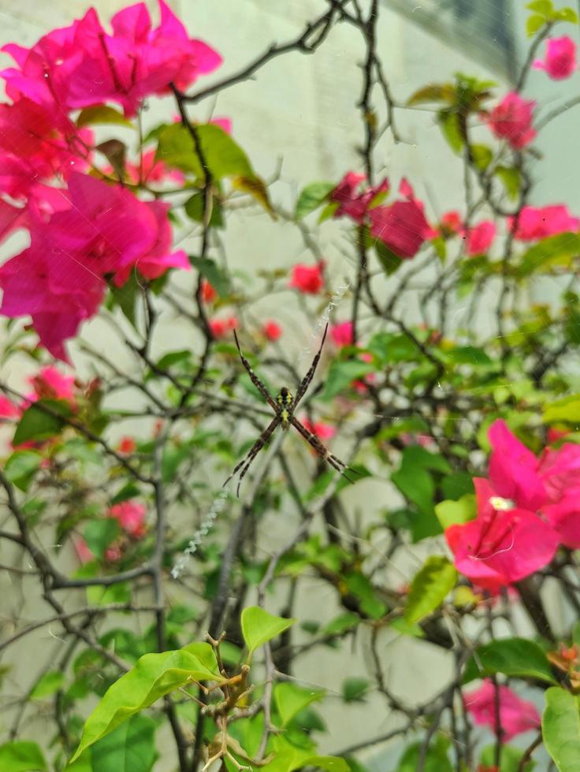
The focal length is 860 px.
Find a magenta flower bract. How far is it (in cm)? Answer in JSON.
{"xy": [507, 711], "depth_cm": 39.0}
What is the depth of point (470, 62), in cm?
33.0
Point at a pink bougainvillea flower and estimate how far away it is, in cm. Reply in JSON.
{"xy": [500, 541], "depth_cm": 26.7}
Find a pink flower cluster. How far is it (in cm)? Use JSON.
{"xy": [381, 217], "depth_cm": 32.2}
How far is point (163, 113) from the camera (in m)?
0.313
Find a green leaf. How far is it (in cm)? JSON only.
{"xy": [148, 688], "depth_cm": 23.1}
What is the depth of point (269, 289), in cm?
49.3
